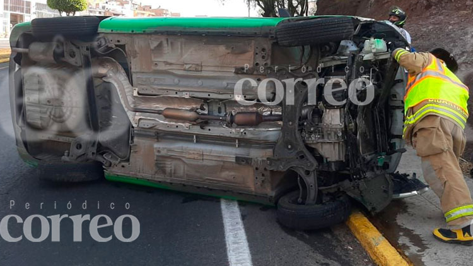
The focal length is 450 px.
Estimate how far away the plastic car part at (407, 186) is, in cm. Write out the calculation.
Endpoints: (392, 186), (428, 186)
Physical size ≈ 32.6 cm
Size in pixels = 428 - 392 = 36 px
Distance = focal length · physical size / size in pixels = 450 · 32.6 / 36 = 407.5 cm
